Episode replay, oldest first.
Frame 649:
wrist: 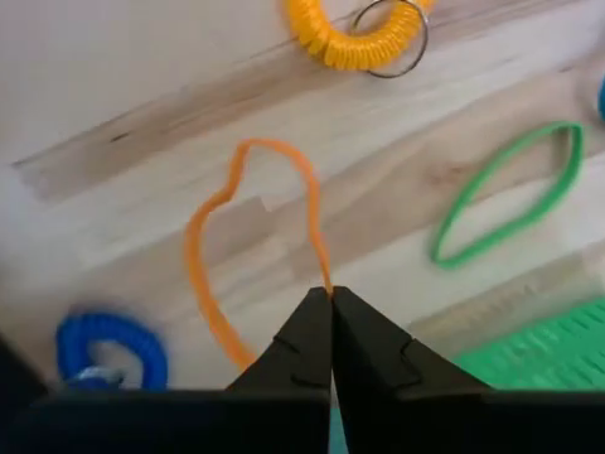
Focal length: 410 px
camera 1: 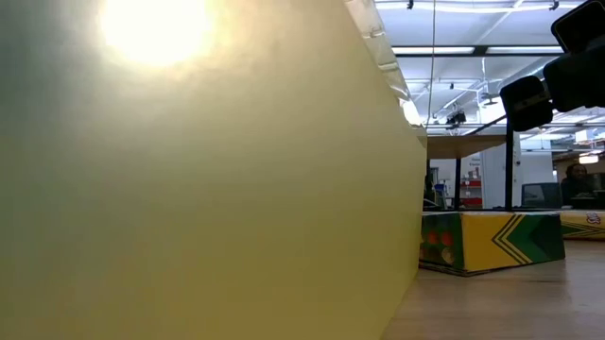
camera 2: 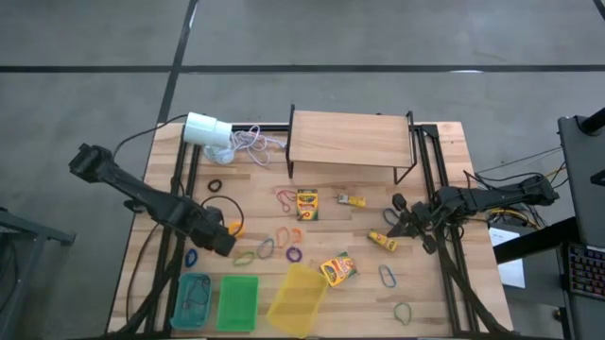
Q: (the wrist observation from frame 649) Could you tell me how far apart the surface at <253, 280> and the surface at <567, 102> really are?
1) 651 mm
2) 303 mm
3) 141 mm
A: 3) 141 mm
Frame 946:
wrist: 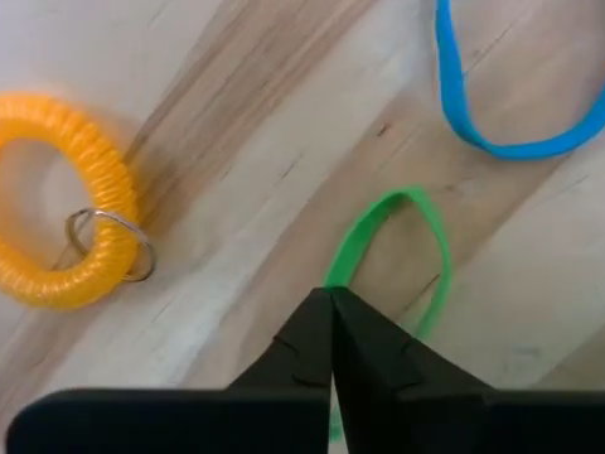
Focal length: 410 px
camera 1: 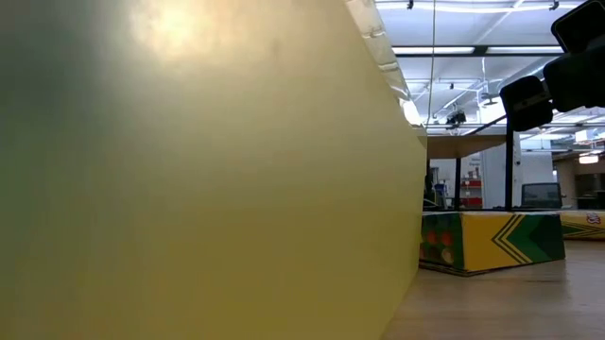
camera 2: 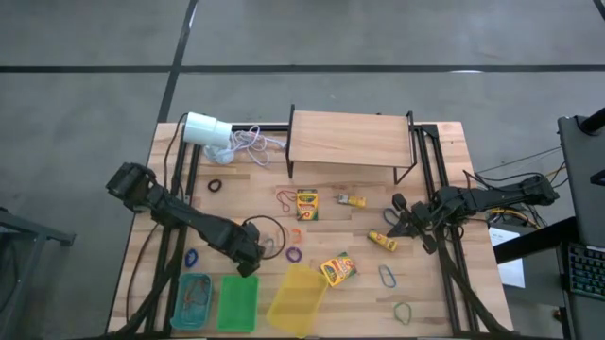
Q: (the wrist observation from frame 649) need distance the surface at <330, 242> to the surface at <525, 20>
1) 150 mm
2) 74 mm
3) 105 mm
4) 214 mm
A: 3) 105 mm
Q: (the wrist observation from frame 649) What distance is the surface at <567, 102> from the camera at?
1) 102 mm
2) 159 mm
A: 2) 159 mm
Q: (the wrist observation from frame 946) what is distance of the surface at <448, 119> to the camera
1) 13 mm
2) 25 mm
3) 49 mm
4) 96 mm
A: 4) 96 mm
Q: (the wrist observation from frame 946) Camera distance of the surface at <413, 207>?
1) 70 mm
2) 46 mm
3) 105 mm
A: 3) 105 mm
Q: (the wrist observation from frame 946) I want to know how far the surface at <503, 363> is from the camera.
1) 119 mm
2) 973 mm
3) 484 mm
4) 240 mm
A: 1) 119 mm
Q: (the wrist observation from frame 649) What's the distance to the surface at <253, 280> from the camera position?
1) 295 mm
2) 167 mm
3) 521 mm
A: 2) 167 mm
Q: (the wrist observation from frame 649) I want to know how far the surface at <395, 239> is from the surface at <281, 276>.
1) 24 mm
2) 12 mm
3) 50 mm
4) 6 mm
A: 3) 50 mm
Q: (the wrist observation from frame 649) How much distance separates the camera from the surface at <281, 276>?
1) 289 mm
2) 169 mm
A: 2) 169 mm
